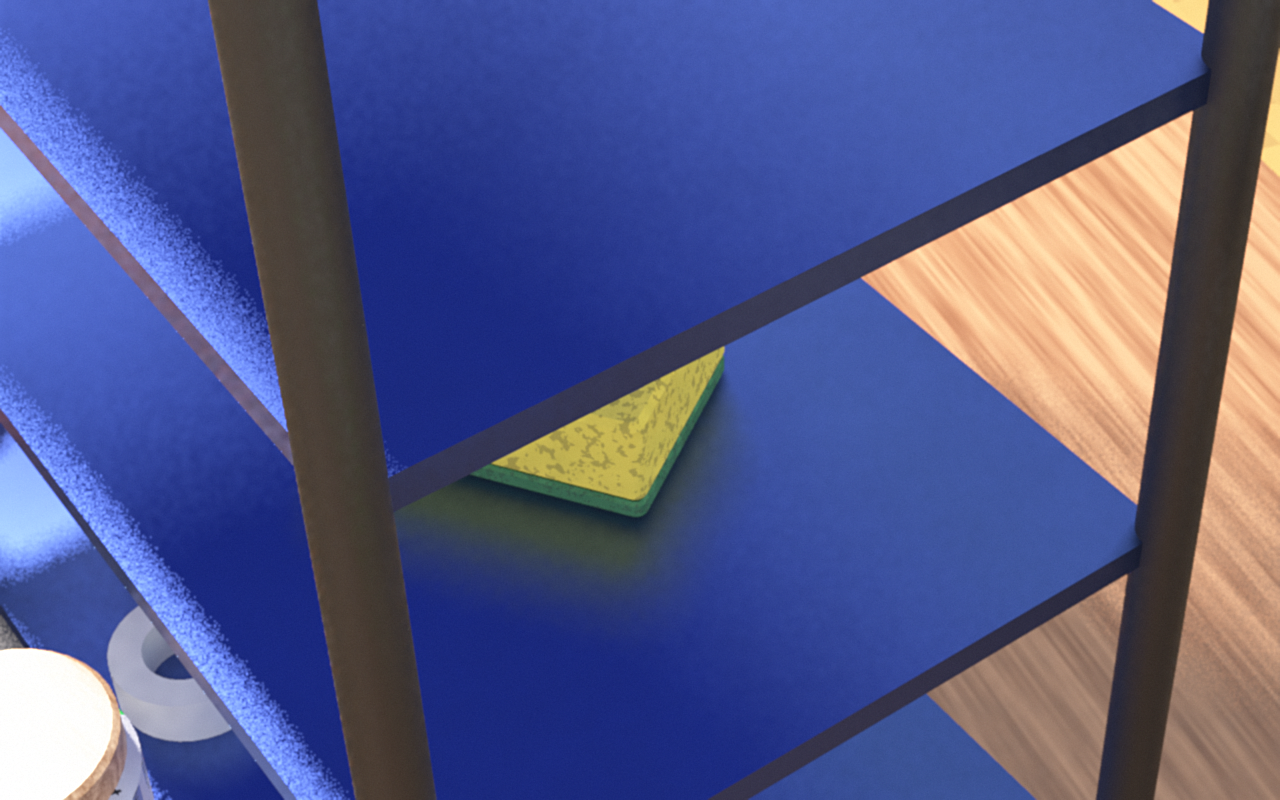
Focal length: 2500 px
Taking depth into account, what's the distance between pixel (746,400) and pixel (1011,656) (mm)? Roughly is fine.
roughly 204 mm
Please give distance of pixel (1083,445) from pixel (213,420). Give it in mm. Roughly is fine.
Roughly 378 mm.
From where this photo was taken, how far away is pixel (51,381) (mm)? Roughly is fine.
Close to 773 mm.
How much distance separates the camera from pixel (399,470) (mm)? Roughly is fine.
I'd estimate 506 mm.
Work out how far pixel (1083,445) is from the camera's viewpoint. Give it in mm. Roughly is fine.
The camera is 983 mm from pixel (1083,445).
